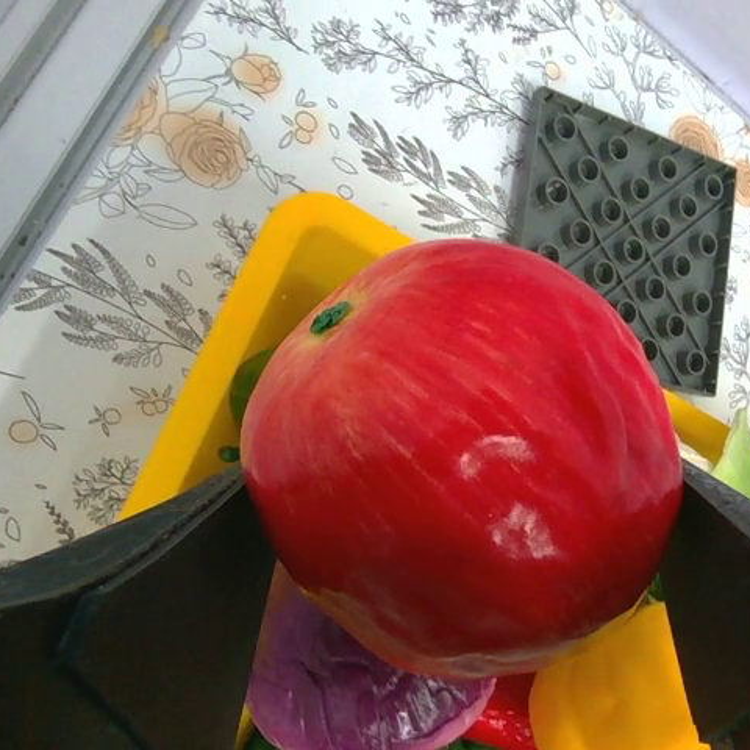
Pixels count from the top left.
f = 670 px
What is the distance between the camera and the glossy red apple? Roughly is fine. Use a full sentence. From the look of it, the glossy red apple is 0.10m from the camera.
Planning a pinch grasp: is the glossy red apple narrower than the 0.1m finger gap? Yep
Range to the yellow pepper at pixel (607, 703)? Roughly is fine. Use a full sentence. The range from the camera to the yellow pepper at pixel (607, 703) is 0.17m.
